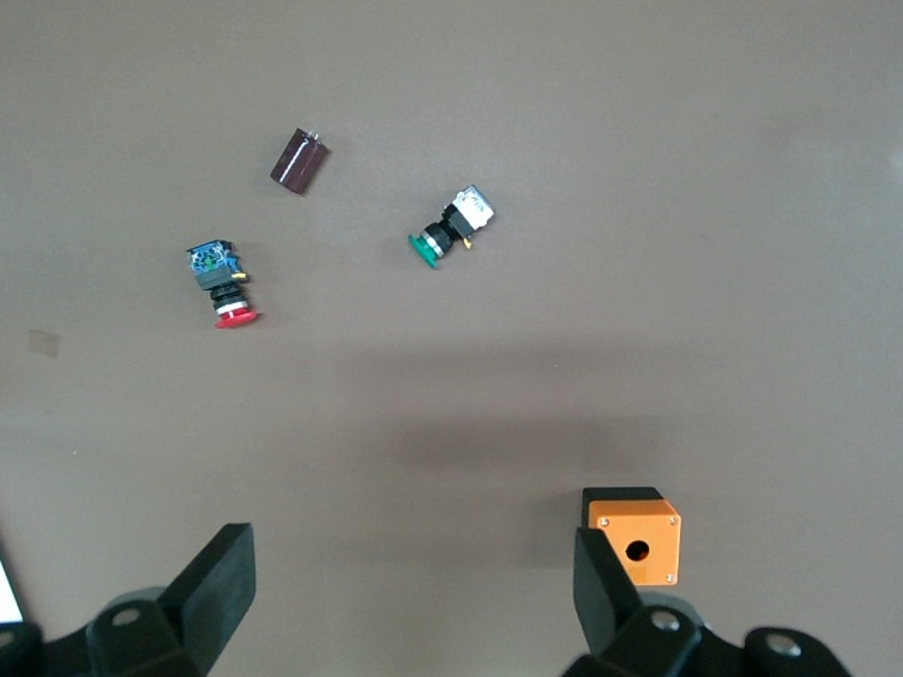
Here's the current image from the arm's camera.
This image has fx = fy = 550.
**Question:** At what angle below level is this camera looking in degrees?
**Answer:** 81

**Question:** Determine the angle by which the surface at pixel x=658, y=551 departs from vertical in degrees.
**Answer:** 87

